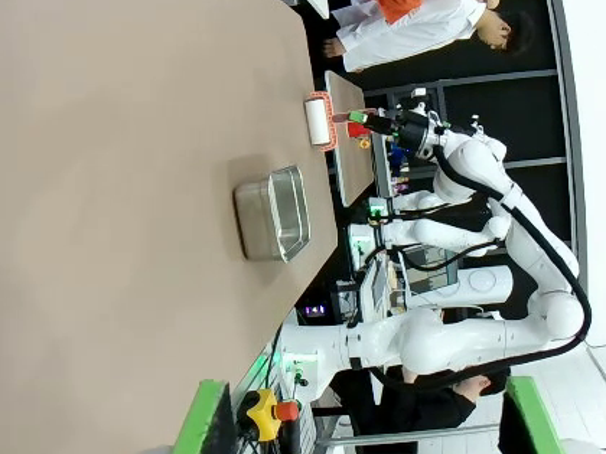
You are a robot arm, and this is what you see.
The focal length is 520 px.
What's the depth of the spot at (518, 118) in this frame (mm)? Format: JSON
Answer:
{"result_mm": 4530}
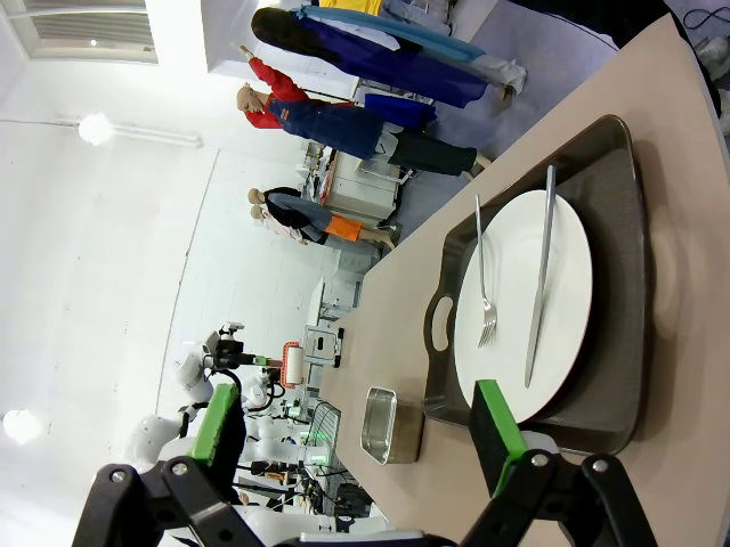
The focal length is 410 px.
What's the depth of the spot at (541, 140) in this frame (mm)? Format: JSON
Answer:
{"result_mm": 474}
